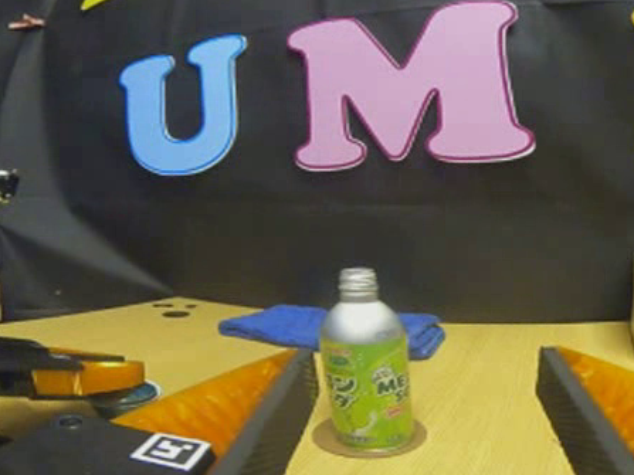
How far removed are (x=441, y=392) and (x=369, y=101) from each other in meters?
0.562

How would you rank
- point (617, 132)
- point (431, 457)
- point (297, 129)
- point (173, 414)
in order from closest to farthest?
point (173, 414)
point (431, 457)
point (617, 132)
point (297, 129)

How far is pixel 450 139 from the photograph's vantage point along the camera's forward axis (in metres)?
0.730

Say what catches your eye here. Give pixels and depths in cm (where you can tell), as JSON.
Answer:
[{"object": "water bottle", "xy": [363, 360]}, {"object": "round coaster", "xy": [412, 440], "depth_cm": 38.1}]

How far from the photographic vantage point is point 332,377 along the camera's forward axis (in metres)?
0.372

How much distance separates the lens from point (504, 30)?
0.659m

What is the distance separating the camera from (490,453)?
1.098 feet

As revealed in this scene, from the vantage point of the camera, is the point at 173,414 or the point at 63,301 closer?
the point at 173,414

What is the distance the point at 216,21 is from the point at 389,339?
2.988 ft

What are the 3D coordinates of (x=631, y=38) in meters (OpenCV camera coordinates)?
(0.488, -0.369, 0.559)

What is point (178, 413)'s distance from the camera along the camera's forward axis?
11.0 cm

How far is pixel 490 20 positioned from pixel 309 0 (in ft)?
1.205

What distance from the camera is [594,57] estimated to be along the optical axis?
23.45 inches

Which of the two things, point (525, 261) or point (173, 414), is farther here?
point (525, 261)

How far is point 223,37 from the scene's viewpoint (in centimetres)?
92.9

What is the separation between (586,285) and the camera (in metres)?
0.657

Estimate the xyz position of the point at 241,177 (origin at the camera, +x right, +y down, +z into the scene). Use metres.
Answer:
(-0.156, -0.137, 0.939)

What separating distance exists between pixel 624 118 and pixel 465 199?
0.305 meters
